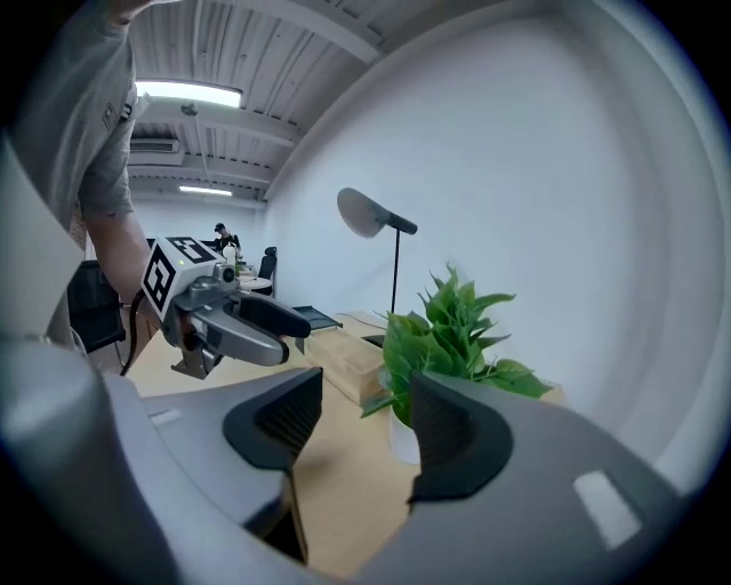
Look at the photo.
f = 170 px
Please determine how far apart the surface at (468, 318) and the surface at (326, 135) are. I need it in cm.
209.6cm
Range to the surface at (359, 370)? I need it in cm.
30.9cm
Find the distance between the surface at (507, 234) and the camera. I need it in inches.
17.9in
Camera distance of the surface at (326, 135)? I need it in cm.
141.6cm
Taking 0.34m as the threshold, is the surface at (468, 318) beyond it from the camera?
no
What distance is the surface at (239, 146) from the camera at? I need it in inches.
80.5in
